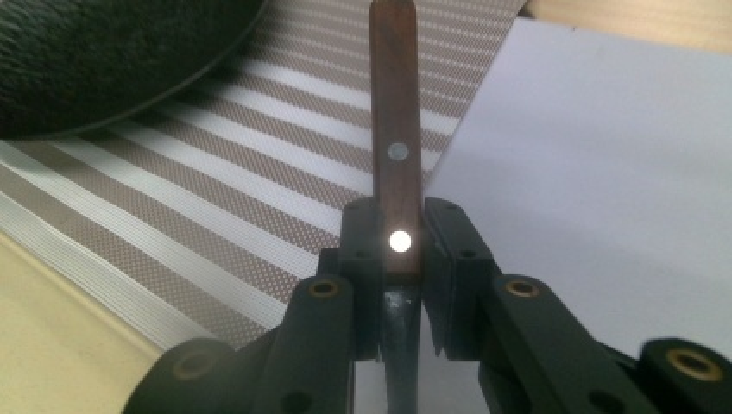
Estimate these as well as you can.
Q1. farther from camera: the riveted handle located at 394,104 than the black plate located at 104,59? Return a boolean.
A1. False

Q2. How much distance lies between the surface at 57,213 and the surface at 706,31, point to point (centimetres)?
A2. Roughly 35.2 centimetres in a straight line.

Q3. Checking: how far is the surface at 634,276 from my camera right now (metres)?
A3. Around 0.133 metres.

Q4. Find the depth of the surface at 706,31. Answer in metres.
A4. 0.204 metres.

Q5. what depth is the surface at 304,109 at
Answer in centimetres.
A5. 19.6 centimetres.

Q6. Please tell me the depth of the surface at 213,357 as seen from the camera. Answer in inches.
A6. I'd say 2.2 inches.

